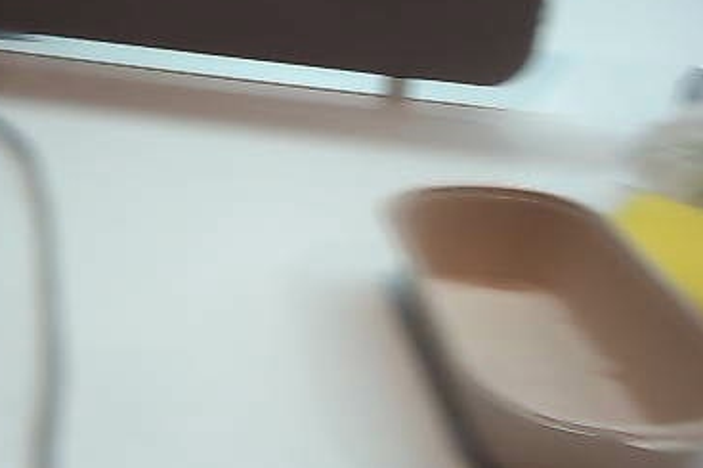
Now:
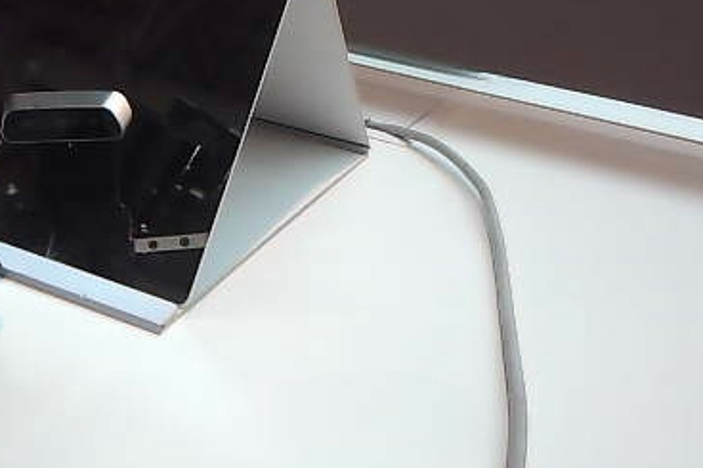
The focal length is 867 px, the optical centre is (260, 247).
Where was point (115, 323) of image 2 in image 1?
out of view
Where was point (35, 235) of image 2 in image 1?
out of view
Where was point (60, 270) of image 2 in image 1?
out of view
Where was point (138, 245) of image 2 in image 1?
out of view
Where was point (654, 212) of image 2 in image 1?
[198, 147]
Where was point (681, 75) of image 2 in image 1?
[211, 16]
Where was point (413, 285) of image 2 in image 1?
out of view
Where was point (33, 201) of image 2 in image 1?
out of view
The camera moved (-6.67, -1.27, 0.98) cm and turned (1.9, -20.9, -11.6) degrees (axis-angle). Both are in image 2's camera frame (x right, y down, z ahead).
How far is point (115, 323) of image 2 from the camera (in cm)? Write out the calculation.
In image 1: out of view, so can't triangulate
Estimated depth ≈ 39.8 cm
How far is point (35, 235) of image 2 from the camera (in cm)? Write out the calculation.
In image 1: out of view, so can't triangulate
Estimated depth ≈ 44.9 cm
